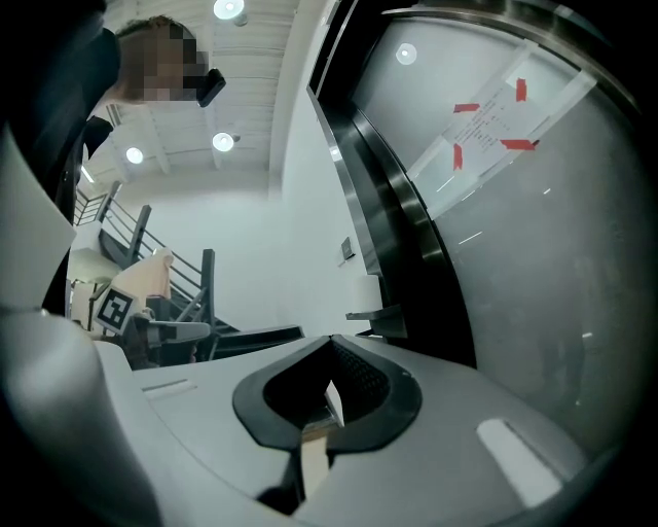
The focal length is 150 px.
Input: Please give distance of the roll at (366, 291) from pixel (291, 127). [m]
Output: roughly 3.777m
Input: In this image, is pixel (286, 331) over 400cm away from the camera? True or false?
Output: False
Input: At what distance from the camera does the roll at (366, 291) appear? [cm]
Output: Somewhere near 42.9cm.
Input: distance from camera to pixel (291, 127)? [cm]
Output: Depth: 263.5cm.
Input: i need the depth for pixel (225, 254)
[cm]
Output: The depth is 339.4cm.
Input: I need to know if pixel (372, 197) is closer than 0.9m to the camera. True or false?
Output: True
